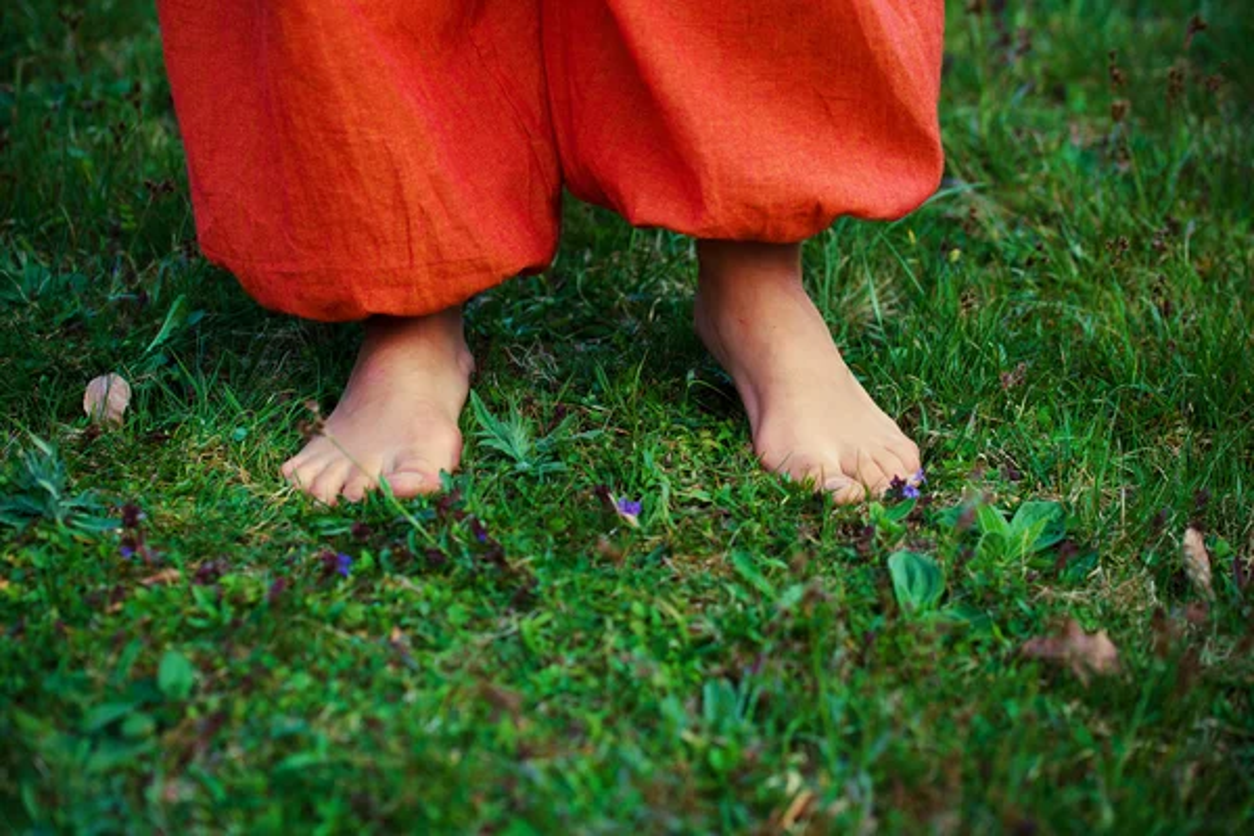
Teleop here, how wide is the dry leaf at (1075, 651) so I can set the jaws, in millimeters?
29 mm

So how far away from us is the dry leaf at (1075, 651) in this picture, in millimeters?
1063 mm

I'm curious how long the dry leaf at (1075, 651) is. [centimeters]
5.0 cm

